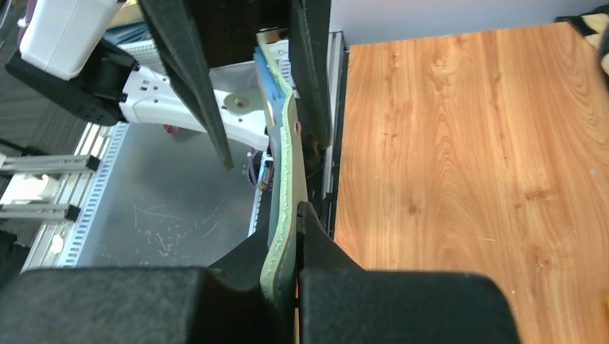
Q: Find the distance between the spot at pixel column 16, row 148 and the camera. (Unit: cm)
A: 181.9 centimeters.
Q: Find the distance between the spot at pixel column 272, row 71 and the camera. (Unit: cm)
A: 14.8 centimeters.
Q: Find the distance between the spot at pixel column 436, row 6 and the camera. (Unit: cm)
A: 61.5 centimeters.
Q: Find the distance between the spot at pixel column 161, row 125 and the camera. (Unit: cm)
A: 72.5 centimeters.
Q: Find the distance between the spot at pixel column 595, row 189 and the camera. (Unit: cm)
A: 44.8 centimeters.
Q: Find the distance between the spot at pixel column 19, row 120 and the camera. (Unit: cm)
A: 227.6 centimeters.
